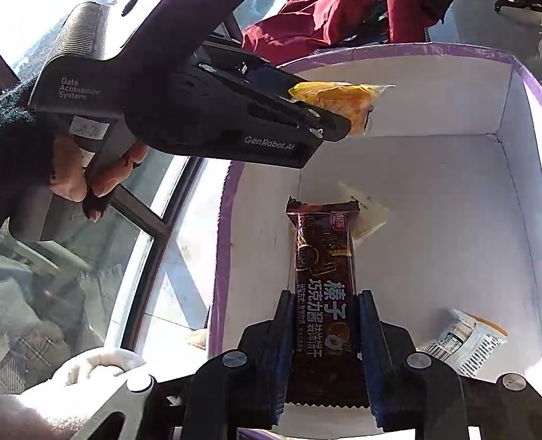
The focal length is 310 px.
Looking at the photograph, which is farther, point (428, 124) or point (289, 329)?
point (428, 124)

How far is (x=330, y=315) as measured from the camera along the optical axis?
10.9 cm

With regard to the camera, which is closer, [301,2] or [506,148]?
[506,148]

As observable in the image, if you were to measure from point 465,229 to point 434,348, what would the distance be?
0.395ft

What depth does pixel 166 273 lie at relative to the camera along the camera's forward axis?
82.0 centimetres

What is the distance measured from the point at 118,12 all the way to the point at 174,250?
2.612ft

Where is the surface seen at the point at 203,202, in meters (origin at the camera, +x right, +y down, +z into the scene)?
(-0.197, -0.051, 0.900)

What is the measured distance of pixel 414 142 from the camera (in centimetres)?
32.5

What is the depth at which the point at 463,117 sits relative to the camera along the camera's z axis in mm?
289

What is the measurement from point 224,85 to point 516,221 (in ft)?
0.957

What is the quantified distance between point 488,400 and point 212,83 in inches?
5.39

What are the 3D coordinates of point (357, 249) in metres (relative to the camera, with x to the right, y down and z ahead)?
(0.081, 0.028, 0.286)

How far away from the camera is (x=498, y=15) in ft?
3.548

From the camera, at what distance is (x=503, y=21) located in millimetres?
1050

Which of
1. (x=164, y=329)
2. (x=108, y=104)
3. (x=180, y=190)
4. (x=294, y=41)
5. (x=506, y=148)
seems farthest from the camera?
(x=180, y=190)

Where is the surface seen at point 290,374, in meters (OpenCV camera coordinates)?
(0.005, 0.054, 0.100)

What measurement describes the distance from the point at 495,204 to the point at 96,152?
1.087ft

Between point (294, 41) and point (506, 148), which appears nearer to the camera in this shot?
point (506, 148)

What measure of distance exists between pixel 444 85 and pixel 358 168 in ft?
0.437

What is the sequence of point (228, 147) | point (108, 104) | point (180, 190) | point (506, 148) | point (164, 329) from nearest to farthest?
point (108, 104)
point (228, 147)
point (506, 148)
point (164, 329)
point (180, 190)

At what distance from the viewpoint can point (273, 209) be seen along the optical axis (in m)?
0.294

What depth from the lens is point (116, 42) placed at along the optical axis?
8.3 centimetres

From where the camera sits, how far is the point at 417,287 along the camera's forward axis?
0.251 metres
